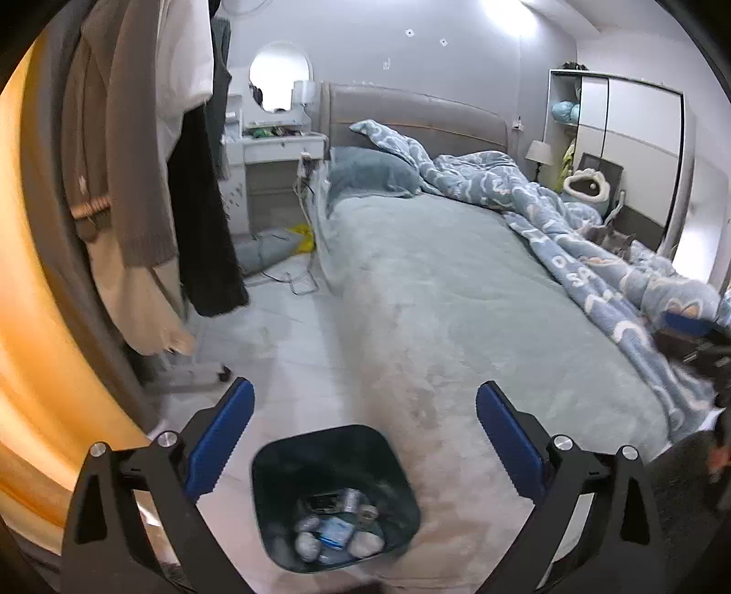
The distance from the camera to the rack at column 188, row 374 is 76 centimetres.
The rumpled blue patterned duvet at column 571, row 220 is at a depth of 93 centimetres.
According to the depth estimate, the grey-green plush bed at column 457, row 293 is 48 centimetres from the camera.
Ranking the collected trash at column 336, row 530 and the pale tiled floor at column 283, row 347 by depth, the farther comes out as the pale tiled floor.
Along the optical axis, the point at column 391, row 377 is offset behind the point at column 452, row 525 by 19 centimetres.
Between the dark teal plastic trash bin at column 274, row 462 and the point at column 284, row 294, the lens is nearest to the dark teal plastic trash bin at column 274, row 462.
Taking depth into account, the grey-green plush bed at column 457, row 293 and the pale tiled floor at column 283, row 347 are 68 centimetres apart.
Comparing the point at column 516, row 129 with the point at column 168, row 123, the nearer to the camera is the point at column 168, row 123.
